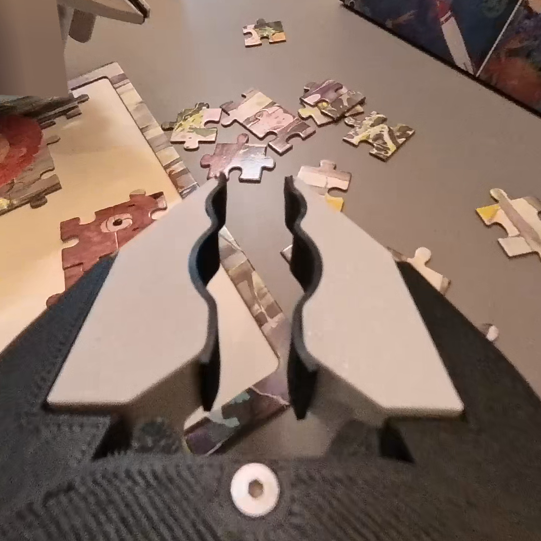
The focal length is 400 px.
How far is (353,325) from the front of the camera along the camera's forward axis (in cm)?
8.0

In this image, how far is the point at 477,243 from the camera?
0.206 meters

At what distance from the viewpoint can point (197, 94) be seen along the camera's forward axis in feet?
0.928

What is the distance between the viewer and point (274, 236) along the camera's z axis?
217 millimetres

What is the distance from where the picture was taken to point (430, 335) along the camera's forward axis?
0.079 metres

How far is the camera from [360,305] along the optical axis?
0.275ft

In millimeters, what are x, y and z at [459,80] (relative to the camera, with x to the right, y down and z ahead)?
(132, -135, 268)

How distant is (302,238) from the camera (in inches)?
4.08

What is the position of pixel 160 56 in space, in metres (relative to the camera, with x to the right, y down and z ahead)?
(-0.094, -0.182, 0.310)

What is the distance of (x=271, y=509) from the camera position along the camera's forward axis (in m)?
0.054

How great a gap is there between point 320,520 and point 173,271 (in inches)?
2.18

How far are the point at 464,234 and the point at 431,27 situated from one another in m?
0.172

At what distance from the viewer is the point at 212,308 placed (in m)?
0.082

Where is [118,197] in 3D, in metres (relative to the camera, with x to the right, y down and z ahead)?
(-0.095, -0.047, 0.239)
